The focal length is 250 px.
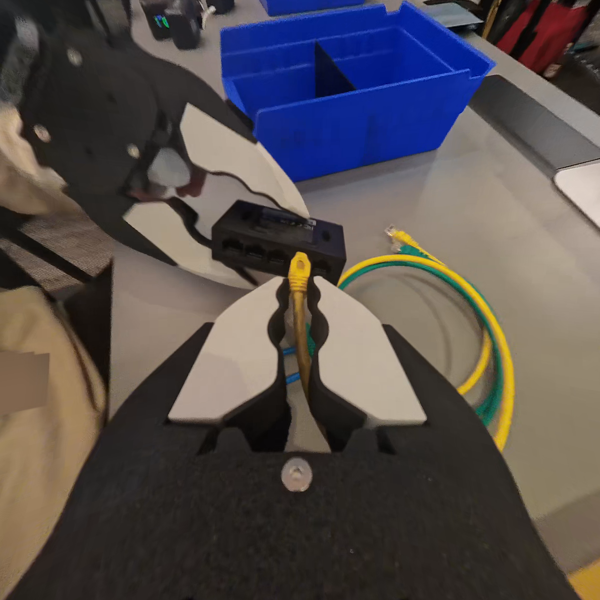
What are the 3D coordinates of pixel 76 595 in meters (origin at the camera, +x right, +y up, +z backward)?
(-0.032, -0.042, -0.036)

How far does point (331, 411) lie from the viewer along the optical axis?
7.0cm

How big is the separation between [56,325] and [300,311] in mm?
326

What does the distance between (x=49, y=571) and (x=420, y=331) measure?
0.27m

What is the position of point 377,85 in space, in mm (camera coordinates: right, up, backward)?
(138, 382, -448)

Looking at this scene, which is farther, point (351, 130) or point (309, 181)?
point (309, 181)

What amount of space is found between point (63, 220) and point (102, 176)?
152.9 centimetres

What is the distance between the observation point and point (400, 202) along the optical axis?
33.5cm

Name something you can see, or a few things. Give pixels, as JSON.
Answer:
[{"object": "yellow cord", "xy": [300, 327]}]

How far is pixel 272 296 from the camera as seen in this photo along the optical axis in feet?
0.36

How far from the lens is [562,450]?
20.6cm

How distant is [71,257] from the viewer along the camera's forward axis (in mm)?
1120

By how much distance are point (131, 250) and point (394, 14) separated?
0.51 metres

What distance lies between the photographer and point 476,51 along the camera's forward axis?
0.995ft

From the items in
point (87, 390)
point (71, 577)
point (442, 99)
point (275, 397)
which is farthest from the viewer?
point (442, 99)

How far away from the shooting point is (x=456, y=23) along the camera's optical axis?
52.2cm

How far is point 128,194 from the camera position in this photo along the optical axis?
15.7 cm

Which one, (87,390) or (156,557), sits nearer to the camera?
(156,557)
